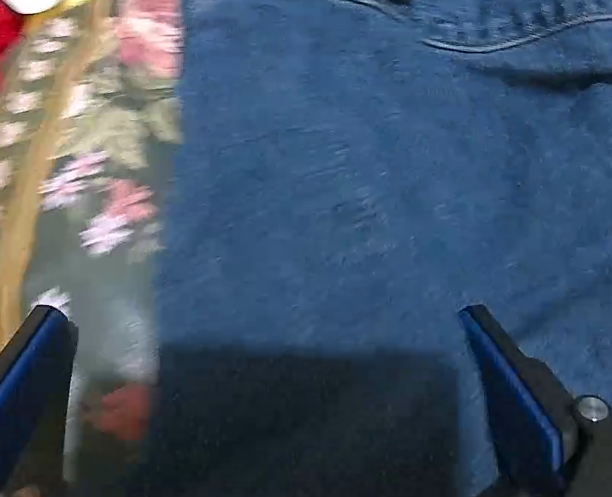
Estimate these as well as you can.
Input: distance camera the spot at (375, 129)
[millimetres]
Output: It's about 136 millimetres away.
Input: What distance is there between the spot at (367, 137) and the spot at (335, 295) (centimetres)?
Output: ~4.9 centimetres
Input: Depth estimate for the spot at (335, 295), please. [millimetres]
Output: I'd estimate 120 millimetres.
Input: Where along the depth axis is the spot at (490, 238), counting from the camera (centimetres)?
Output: The depth is 13.9 centimetres.
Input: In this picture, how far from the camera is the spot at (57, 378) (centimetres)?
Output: 9.8 centimetres.
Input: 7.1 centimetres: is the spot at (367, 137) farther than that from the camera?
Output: yes
